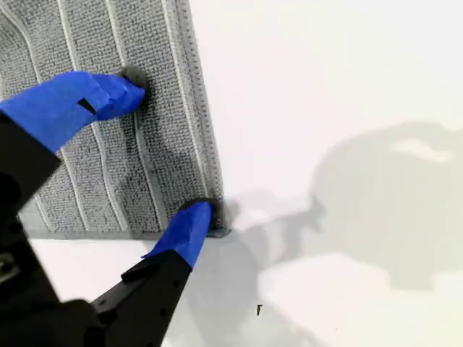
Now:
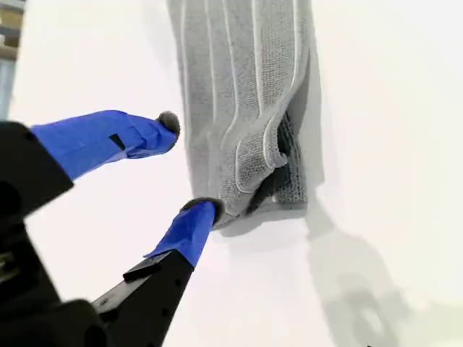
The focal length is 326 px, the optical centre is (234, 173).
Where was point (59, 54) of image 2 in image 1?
out of view
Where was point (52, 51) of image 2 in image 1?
out of view
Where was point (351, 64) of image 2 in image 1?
out of view
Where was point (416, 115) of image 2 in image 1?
out of view
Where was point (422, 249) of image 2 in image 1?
[339, 170]
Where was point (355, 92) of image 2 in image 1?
out of view
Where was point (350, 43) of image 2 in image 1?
out of view
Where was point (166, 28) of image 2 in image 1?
out of view
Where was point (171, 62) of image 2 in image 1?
out of view
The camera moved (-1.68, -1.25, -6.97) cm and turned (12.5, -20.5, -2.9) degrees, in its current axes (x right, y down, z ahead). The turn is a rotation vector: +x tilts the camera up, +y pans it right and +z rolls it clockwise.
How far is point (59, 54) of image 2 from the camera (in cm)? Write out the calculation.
In image 1: out of view, so can't triangulate
Depth by eye ≈ 47.3 cm
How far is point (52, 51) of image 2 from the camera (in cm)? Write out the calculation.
In image 1: out of view, so can't triangulate
Depth by eye ≈ 49.2 cm
